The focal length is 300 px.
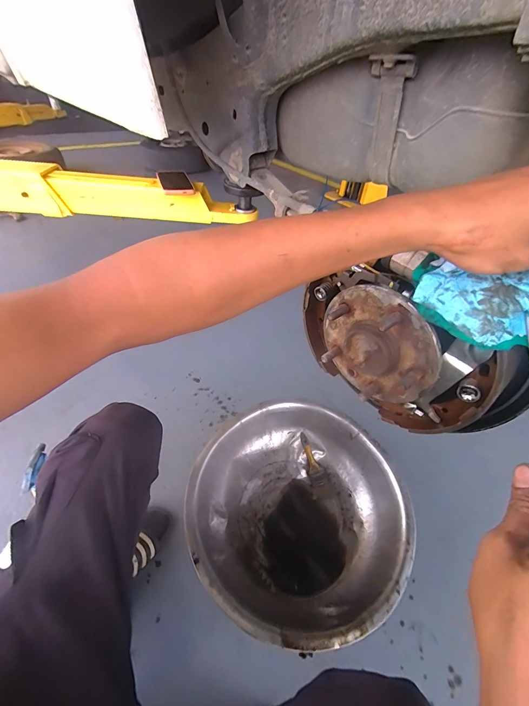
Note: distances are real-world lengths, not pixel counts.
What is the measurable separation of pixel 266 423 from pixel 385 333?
597mm

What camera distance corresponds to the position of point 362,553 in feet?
2.412

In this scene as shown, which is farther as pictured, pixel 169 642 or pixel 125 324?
pixel 169 642

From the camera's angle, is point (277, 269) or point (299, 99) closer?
point (277, 269)

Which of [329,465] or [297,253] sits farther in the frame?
[329,465]

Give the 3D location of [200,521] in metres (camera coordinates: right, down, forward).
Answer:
(-0.153, 0.400, 0.727)

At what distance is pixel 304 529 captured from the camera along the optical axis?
1267mm

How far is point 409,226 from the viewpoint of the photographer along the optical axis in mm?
206

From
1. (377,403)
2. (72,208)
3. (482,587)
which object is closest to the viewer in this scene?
(482,587)

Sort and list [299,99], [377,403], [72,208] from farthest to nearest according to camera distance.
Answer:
[72,208] → [299,99] → [377,403]

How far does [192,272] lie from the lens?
211mm

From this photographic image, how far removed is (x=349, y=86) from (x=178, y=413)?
93.3cm

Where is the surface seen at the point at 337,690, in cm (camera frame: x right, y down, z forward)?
(7.6, 34.8, 31.5)

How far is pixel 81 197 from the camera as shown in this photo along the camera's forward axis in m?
0.786

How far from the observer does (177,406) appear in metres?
1.025

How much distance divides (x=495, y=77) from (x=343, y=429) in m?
0.734

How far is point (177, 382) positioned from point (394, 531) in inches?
30.79

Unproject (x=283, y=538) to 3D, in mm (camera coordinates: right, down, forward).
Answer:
(79, 781, 1285)

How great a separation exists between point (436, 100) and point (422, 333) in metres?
0.402

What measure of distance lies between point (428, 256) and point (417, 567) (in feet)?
2.606

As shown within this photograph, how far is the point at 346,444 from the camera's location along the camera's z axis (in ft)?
2.814

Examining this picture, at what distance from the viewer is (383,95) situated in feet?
1.695

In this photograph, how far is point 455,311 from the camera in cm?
26.4
